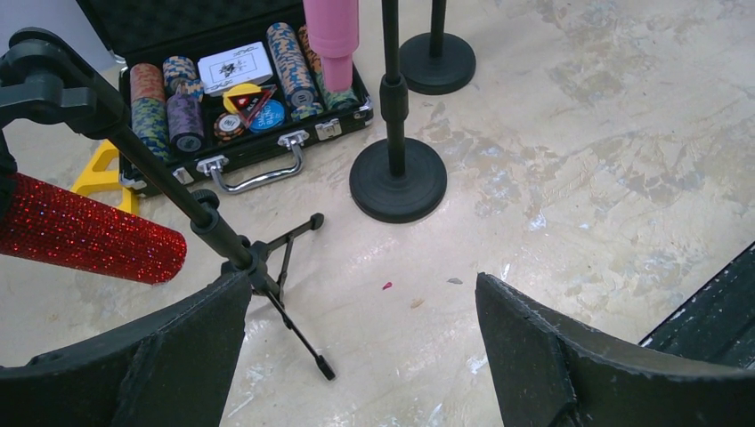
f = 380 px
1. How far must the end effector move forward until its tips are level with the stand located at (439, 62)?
41.0 centimetres.
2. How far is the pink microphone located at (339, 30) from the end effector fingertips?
15.6 centimetres.
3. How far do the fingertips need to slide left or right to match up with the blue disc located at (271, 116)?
Left by 13.1 centimetres.
